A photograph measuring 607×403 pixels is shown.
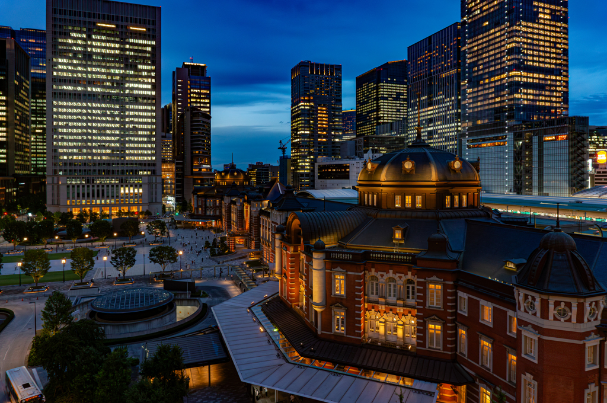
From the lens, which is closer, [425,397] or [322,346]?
[425,397]

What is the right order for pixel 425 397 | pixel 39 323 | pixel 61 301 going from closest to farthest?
pixel 425 397
pixel 61 301
pixel 39 323

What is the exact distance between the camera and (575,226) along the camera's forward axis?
5500cm

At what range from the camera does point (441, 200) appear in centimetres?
4972

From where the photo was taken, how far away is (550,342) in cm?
2803

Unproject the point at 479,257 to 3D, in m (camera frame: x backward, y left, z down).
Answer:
(-40.75, -18.68, 5.93)

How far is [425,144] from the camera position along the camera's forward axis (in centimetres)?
5634

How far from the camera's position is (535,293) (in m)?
28.3

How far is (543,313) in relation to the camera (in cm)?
2814

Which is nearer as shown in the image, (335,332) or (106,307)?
(335,332)

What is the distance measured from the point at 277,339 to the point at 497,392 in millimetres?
23097

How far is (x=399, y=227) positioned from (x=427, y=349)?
1387 cm

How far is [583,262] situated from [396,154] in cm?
2862

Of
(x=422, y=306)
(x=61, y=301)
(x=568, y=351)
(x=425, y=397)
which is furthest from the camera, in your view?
(x=61, y=301)

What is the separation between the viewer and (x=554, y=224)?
65.1 metres

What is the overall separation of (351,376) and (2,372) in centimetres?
3981

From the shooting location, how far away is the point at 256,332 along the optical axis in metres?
47.5

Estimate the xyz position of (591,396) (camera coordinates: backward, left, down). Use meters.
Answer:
(-28.23, -21.12, 14.29)

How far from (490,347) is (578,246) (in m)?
12.6

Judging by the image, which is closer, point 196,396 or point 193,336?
point 196,396

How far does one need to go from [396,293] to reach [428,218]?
1199 cm

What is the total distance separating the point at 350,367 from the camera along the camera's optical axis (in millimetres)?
39281

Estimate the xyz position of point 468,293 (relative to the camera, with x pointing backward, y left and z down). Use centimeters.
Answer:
(-3634, -1560, 865)
